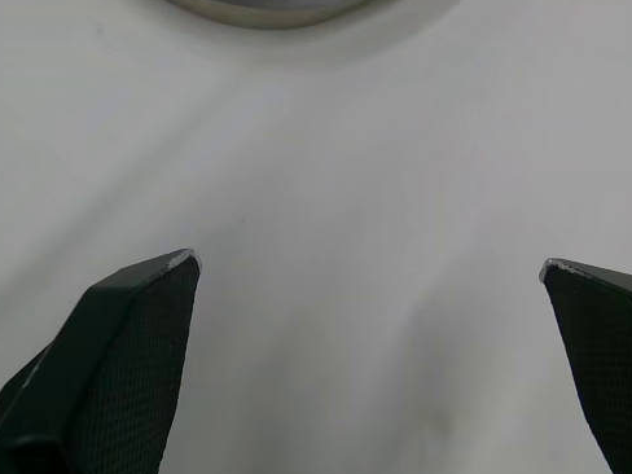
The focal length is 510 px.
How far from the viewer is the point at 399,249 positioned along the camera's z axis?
0.15 meters

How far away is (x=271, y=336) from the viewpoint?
0.461ft

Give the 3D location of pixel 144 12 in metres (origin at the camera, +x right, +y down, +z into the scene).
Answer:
(-0.055, -0.072, 0.162)

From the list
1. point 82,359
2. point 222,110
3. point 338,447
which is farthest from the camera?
point 222,110

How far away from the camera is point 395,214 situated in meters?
0.16

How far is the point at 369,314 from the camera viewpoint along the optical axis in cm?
14.8

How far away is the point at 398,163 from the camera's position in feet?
0.53

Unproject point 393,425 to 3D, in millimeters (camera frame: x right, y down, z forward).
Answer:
(22, 53, 141)

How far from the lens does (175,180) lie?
150 millimetres

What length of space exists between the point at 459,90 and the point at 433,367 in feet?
0.31

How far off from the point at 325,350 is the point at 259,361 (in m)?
0.02

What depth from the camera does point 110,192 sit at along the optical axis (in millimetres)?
146

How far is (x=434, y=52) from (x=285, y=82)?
55mm

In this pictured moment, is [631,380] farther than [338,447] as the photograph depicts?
No

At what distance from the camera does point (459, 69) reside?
17.6cm

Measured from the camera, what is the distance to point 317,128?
0.529ft

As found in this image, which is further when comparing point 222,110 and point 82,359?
point 222,110

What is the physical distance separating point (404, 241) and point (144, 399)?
3.96 inches

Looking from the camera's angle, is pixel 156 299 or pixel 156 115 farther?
pixel 156 115

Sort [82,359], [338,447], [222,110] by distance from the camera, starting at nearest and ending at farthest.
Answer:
1. [82,359]
2. [338,447]
3. [222,110]

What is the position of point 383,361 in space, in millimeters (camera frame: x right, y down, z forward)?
(20, 36, 145)

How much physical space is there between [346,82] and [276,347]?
3.52 inches

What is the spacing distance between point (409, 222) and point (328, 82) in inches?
2.12
